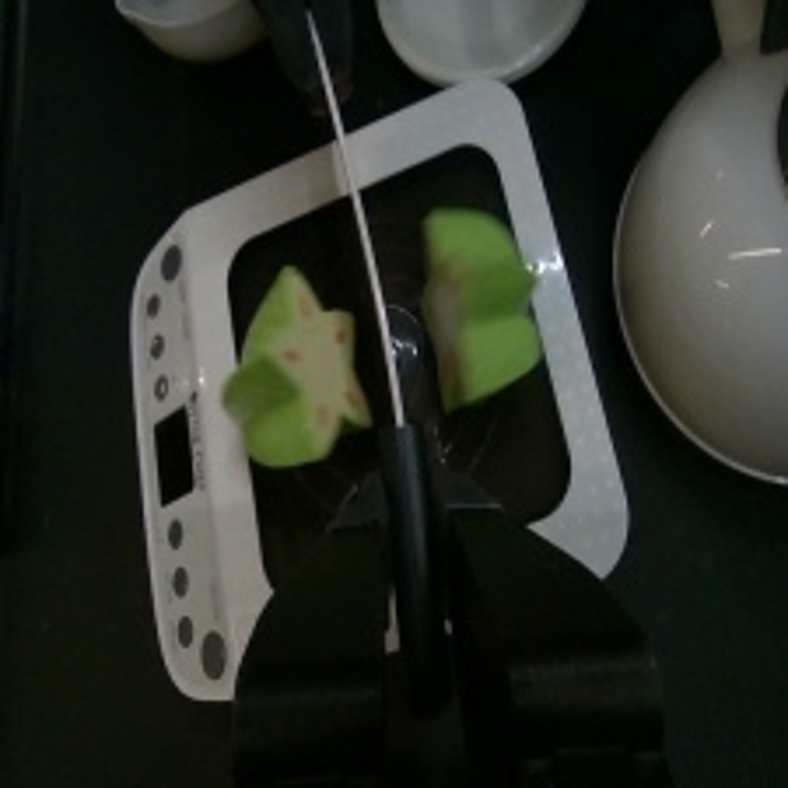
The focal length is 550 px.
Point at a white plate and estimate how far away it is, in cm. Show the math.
Pixel: (446, 43)
Opposite edges: (394, 42), (558, 42)
Size in the image = 558 − 394 = 164 px
Physical size ≈ 7.6 cm
Depth = focal length × physical size / size in the image = 550 × 7.6 / 164 = 25.5 cm
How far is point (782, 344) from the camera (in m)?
0.17
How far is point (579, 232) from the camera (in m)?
0.24
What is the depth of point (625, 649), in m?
0.07
